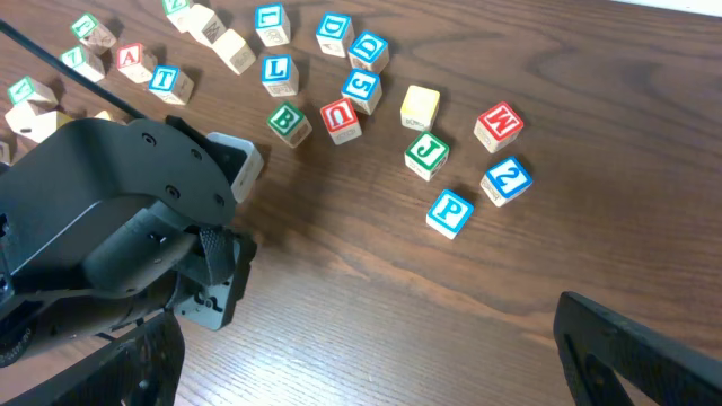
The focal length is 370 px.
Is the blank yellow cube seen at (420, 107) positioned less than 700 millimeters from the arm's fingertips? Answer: Yep
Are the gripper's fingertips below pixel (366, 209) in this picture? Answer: Yep
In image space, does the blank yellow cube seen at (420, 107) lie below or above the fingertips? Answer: Above
